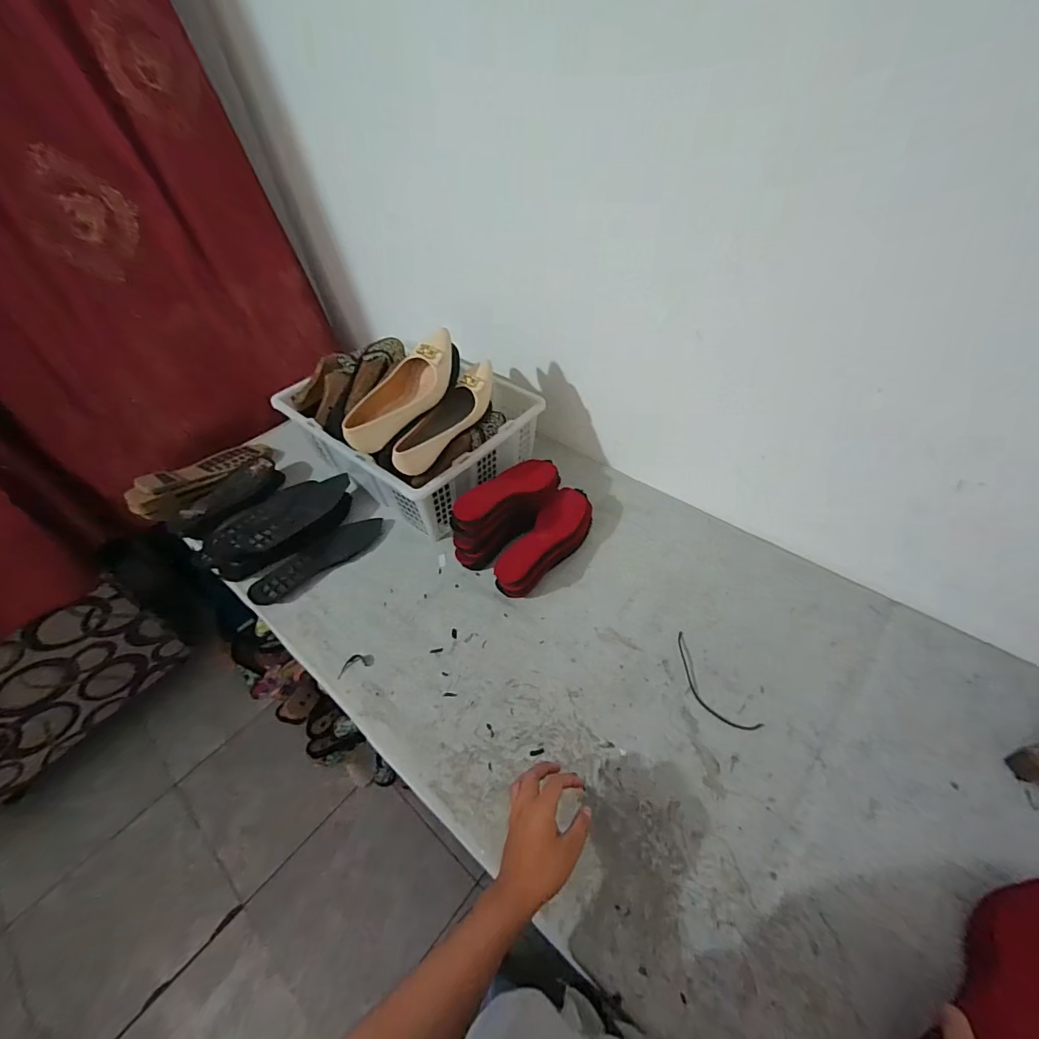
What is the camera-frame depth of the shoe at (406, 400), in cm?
74.5
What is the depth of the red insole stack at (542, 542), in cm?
81.7
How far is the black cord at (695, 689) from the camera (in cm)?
67.5
